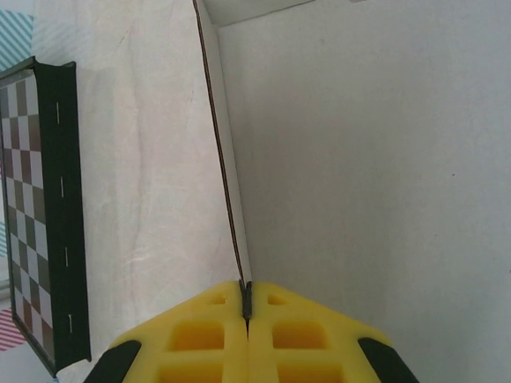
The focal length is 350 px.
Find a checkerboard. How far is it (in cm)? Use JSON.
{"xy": [18, 96], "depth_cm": 40.3}
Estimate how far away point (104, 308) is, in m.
0.380
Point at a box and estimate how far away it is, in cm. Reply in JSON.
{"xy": [372, 118], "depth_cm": 15.3}
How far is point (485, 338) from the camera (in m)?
0.132
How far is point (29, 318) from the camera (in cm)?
44.5
